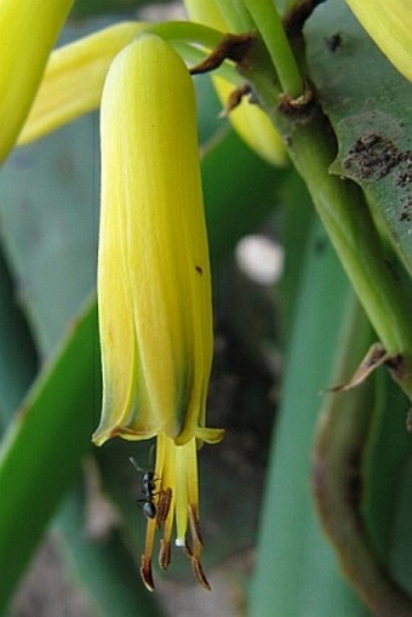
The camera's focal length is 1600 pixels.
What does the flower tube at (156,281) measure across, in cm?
0.7 cm.
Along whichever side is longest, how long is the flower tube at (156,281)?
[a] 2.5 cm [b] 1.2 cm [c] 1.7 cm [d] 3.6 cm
d
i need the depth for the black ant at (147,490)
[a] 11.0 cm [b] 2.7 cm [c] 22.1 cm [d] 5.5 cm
a
